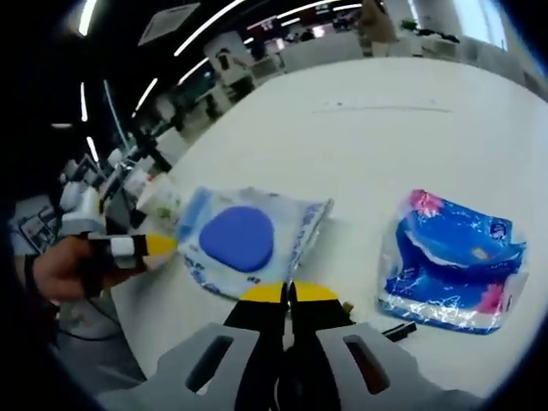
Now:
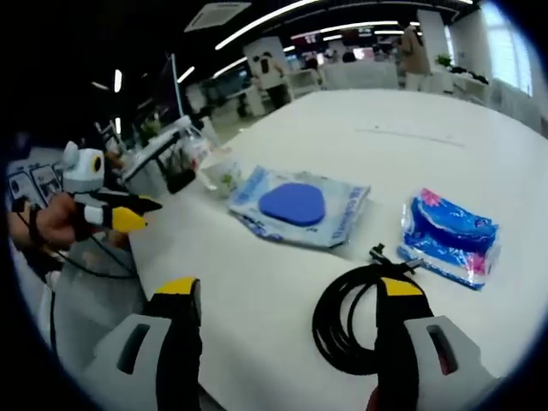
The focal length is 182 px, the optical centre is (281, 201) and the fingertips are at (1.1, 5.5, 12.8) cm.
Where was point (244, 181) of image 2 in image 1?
[185, 211]
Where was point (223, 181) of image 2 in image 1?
[162, 215]
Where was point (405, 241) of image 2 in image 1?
[386, 292]
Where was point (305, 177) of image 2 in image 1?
[251, 196]
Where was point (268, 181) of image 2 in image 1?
[211, 207]
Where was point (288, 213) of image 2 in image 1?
[229, 254]
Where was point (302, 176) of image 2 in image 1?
[248, 195]
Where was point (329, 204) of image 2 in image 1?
[278, 235]
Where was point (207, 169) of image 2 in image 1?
[144, 204]
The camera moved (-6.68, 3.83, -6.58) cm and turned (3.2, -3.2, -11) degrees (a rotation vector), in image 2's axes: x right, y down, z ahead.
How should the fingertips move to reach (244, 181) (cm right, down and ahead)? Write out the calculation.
In image 1: (185, 211)
Lens distortion: too large to triangulate
Depth by eye: about 31.8 cm
Right of the camera = (x - centre x) * depth / focal length = (244 - 281) * 31.8 / 182 = -6.5 cm
Down from the camera = (y - centre y) * depth / focal length = (181 - 201) * 31.8 / 182 = -3.5 cm
From the fingertips = (right, down, depth) - fingertips = (-6.5, -3.5, 31.8) - (1.1, 5.5, 12.8) = (-7.6, -9.0, 19.0) cm
Between the fingers? no
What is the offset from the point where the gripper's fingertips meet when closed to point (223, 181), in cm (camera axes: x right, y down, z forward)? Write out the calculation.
In image 1: (162, 215)
Lens distortion: too large to triangulate
Depth by eye: about 31.2 cm
Right of the camera: about -10.2 cm
Down from the camera: about -3.6 cm
From the fingertips = (right, down, depth) - fingertips = (-10.2, -3.6, 31.2) - (1.1, 5.5, 12.8) = (-11.3, -9.1, 18.4) cm
Between the fingers? no
